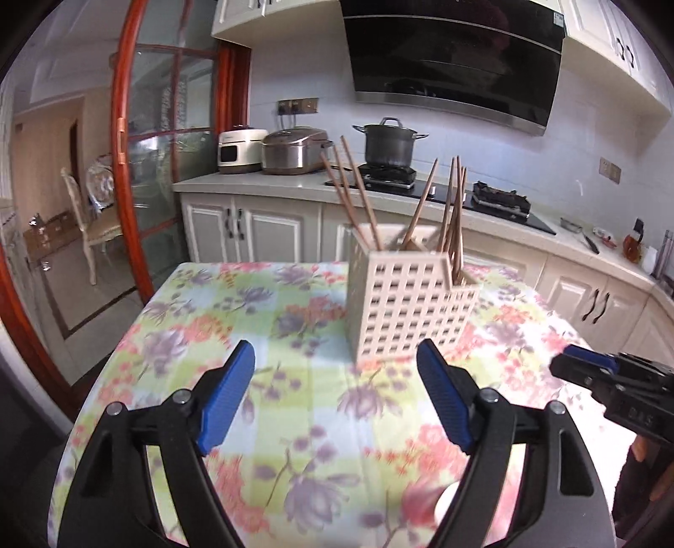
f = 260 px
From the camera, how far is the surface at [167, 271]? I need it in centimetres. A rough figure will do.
131
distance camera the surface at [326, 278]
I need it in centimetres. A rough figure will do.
49
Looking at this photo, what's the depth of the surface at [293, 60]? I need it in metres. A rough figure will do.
1.09
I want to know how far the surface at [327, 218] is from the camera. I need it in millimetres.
835
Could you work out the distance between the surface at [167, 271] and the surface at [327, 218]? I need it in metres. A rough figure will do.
1.09
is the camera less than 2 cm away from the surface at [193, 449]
no
